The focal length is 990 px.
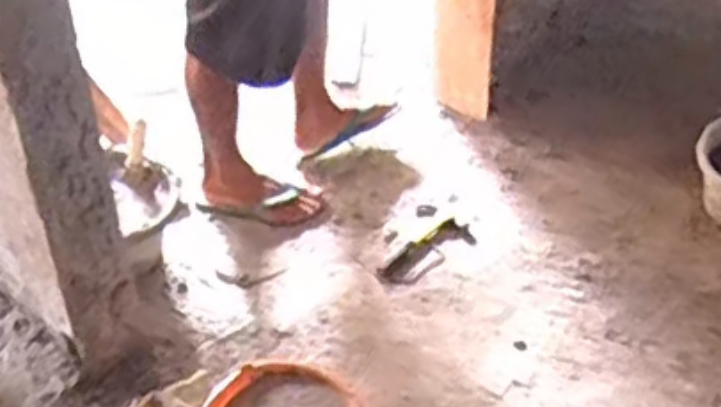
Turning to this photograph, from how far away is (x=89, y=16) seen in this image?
69.87 inches

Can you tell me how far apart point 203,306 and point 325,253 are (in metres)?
0.245

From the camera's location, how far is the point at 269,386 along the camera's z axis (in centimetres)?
144.2

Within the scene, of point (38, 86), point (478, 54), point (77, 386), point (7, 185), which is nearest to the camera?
point (38, 86)

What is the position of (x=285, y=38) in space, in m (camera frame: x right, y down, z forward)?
(-0.127, -0.277, 1.661)

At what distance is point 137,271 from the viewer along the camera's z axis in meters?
1.778

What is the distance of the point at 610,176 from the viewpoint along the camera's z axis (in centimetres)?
200.6

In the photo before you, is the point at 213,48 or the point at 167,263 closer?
the point at 213,48

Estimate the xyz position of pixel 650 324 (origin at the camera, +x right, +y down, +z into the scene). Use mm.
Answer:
(506, 211, 1760)

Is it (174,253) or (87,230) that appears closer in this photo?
(87,230)

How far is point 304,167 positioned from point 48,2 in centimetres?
82.6

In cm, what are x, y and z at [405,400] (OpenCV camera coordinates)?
(7.2, 31.4, 158.3)

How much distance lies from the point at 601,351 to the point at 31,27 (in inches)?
42.57

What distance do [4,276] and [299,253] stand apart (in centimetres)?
52.4

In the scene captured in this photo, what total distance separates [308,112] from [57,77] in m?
0.748

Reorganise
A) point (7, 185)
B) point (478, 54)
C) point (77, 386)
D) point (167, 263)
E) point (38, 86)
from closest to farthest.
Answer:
1. point (38, 86)
2. point (7, 185)
3. point (77, 386)
4. point (167, 263)
5. point (478, 54)

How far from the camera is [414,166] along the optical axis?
1.979 metres

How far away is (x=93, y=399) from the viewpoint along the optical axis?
1.569 m

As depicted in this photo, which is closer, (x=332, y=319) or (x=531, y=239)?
(x=332, y=319)

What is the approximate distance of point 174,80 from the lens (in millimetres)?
1853

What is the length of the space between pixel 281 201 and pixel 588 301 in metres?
0.593

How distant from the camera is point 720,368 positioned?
171.1 cm

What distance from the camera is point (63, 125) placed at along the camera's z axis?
1.251 metres
